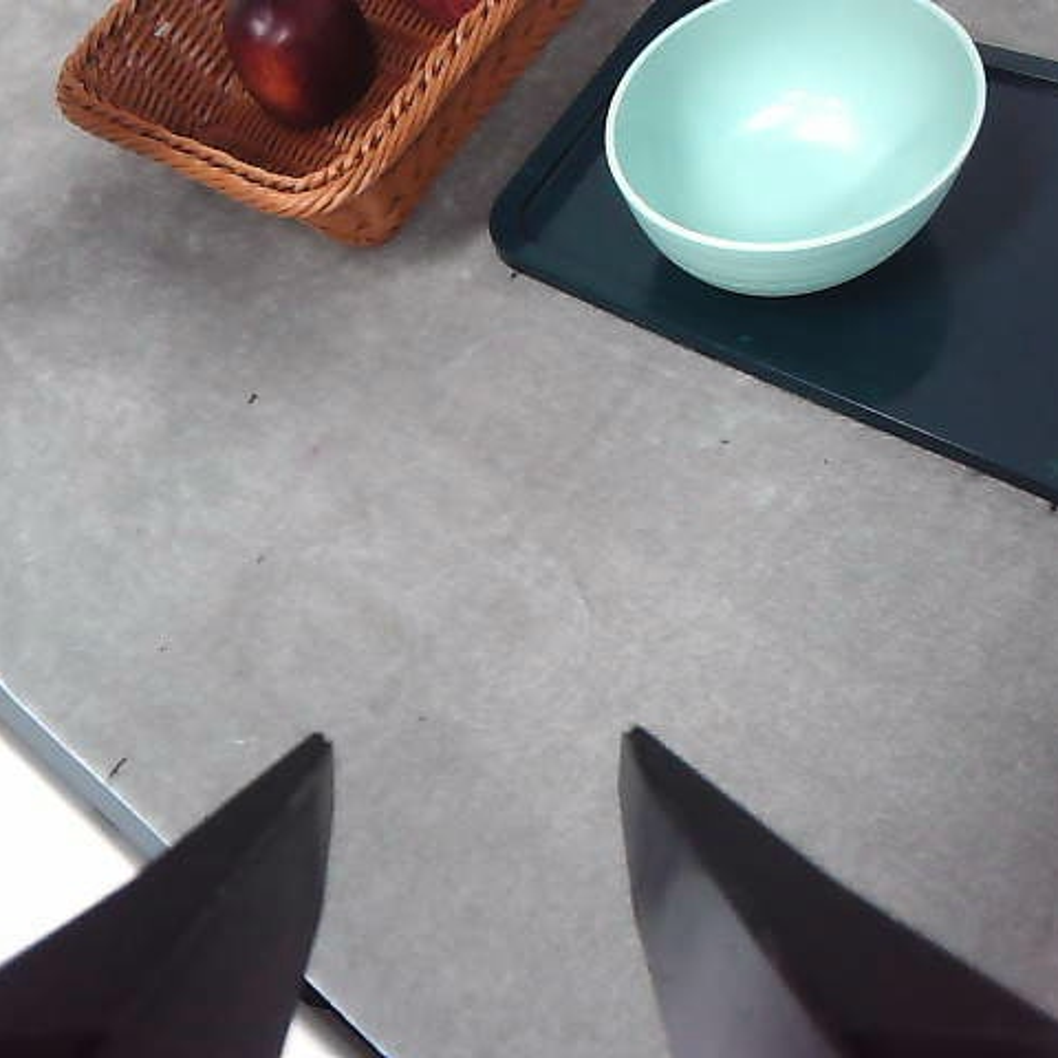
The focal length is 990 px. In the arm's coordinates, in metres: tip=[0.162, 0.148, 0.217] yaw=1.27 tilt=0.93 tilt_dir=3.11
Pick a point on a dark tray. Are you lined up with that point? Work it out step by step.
Dark tray: at (999, 342)
Going straight down, the gripper lands at: (695, 949)
Error right in the picture ≈ 0.120 m
Error up in the picture ≈ 0.185 m
Picture right, in the arm's axes = (cos(yaw), sin(yaw)) = (cos(1.27), sin(1.27)) = (0.296, 0.955)
Picture up, in the arm's axes = (-sin(yaw), cos(yaw)) = (-0.955, 0.296)
Move = error right × picture right + error up × picture up = 0.120 × (0.296, 0.955) + 0.185 × (-0.955, 0.296) = (-0.141, 0.169) m
Goal = tip + move = (0.162, 0.148) + (-0.141, 0.169) = (0.021, 0.317) m
Distance to move = √((-0.141)² + 0.169²) = 0.220 m
Lined up (within 0.02 m)? 0.220 ≥ 0.02, so no
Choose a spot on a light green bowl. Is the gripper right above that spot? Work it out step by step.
Light green bowl: at (790, 137)
Going straight down, the gripper lands at: (695, 949)
Error right in the picture ≈ 0.068 m
Error up in the picture ≈ 0.285 m
Picture right, in the arm's axes = (cos(yaw), sin(yaw)) = (cos(1.27), sin(1.27)) = (0.296, 0.955)
Picture up, in the arm's axes = (-sin(yaw), cos(yaw)) = (-0.955, 0.296)
Move = error right × picture right + error up × picture up = 0.068 × (0.296, 0.955) + 0.285 × (-0.955, 0.296) = (-0.252, 0.149) m
Goal = tip + move = (0.162, 0.148) + (-0.252, 0.149) = (-0.090, 0.297) m
Distance to move = √((-0.252)² + 0.149²) = 0.293 m
Lined up (within 0.02 m)? 0.293 ≥ 0.02, so no
